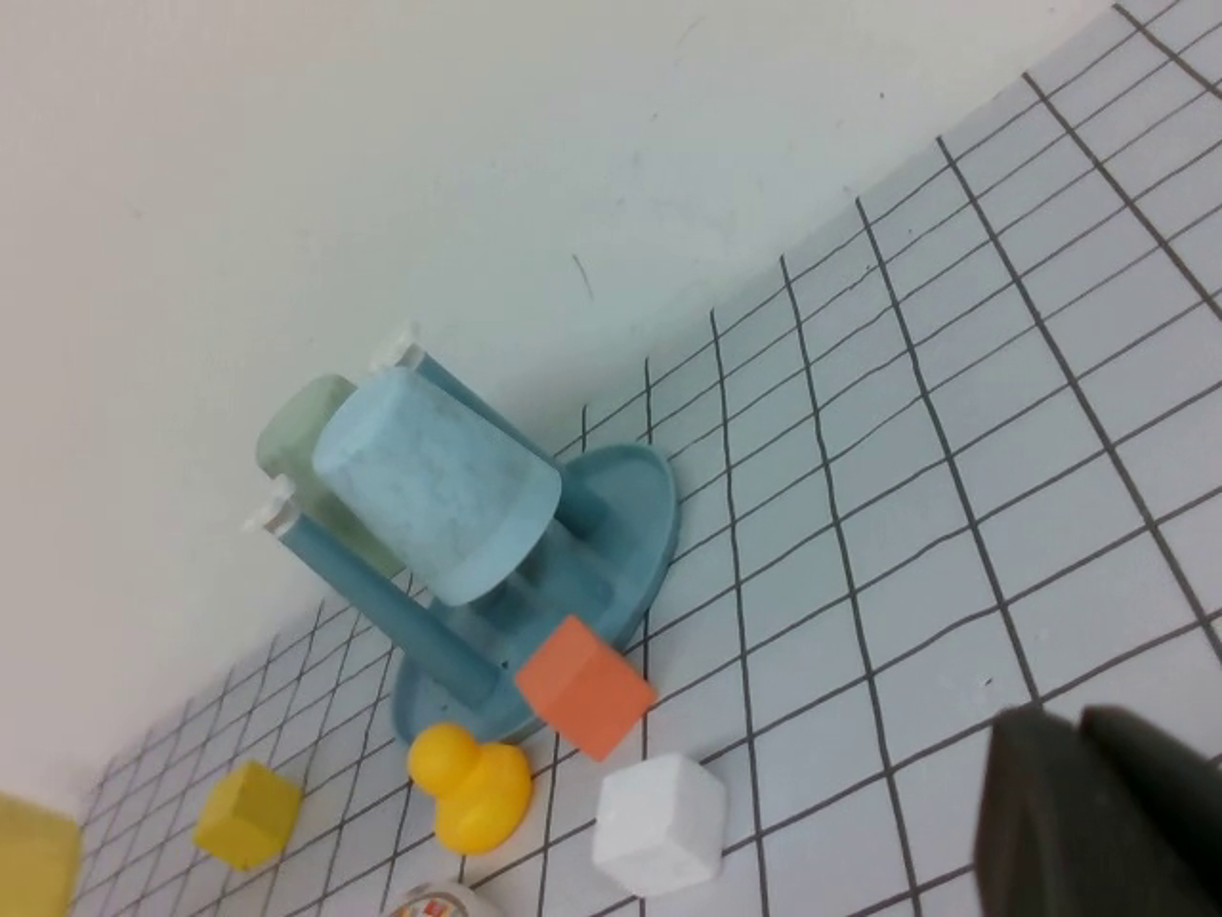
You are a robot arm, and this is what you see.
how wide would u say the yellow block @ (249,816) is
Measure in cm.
4.6 centimeters
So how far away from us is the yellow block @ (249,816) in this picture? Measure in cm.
55.0 centimeters
